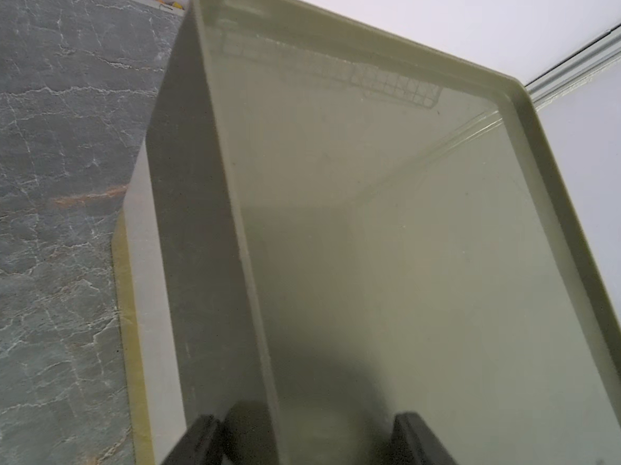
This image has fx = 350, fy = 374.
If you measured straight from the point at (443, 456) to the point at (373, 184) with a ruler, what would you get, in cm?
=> 8.0 cm
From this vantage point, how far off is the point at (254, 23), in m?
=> 0.116 m
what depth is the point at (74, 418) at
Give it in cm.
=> 21.8 cm
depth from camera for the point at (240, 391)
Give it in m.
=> 0.082 m
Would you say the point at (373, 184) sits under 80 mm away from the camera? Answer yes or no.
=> no
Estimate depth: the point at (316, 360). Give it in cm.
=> 10.2 cm
